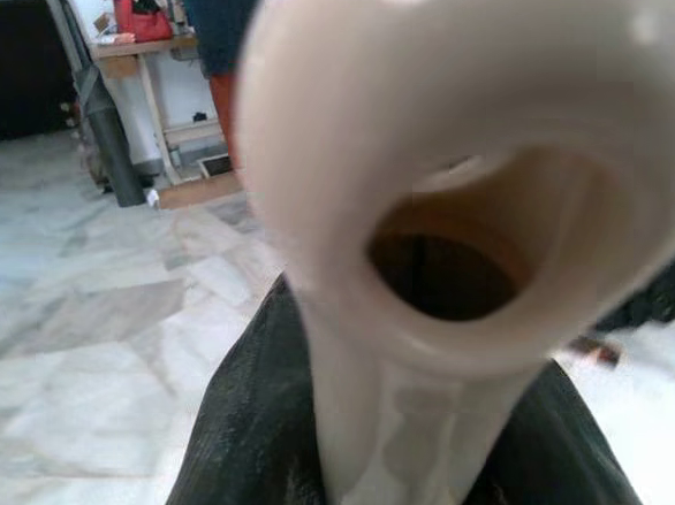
Operator: Camera-to-point at x=577, y=111 range? Answer in inches. Answer in JSON.
Robot: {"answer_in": 2.3}
Operator: Tell me the distance from the viewpoint to the point at x=379, y=171. Answer in inches. Answer in JSON.
Robot: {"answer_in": 2.5}
Operator: In the actual world, the point at x=577, y=111 is how far from the point at x=652, y=229? Answer in inches. Answer in JSON.
Robot: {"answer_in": 0.7}
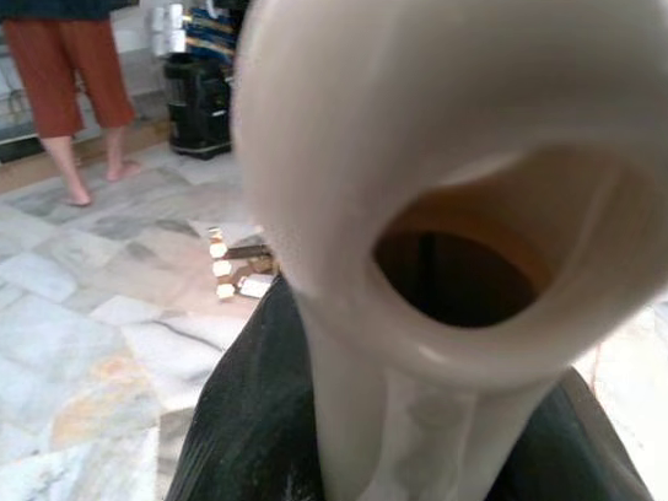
Operator: Camera-to-point at x=91, y=478 range? Answer in inches. Answer in JSON.
Robot: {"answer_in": 35.8}
Operator: Tell me the distance from the viewpoint to the point at x=284, y=391. Answer in inches. Answer in JSON.
Robot: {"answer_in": 2.4}
Operator: In the actual world, the point at x=284, y=391 is how far from the point at x=645, y=152? Answer in inches. Answer in JSON.
Robot: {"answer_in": 1.9}
